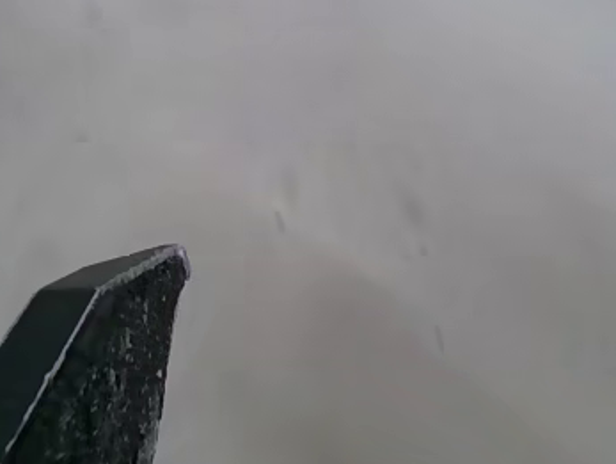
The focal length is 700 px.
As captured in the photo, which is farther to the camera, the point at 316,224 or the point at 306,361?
the point at 316,224

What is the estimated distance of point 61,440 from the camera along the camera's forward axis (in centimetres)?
6.5

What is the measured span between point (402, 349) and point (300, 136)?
0.192 feet

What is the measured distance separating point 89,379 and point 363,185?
94mm

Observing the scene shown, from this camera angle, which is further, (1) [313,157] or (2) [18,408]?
(1) [313,157]

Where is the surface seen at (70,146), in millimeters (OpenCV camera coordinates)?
(-55, -20, 165)

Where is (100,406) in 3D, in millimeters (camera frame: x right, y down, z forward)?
(-21, 18, 72)

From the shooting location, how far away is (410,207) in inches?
5.91

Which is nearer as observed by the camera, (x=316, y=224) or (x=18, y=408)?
(x=18, y=408)

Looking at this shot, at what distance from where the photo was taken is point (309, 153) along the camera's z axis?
0.160 m

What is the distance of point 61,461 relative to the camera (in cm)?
6.5

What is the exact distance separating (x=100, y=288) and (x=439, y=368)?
72mm

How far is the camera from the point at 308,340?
13.1cm

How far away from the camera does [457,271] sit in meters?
0.140

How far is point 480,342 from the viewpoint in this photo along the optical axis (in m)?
0.129

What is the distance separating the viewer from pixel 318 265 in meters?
0.143

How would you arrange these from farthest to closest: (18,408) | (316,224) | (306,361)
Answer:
(316,224), (306,361), (18,408)

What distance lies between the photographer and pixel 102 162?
6.36 inches

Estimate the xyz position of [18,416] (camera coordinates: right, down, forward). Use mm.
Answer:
(-24, 16, 61)

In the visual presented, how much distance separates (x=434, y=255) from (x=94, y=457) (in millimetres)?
88

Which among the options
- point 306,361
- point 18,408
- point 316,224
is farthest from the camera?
point 316,224
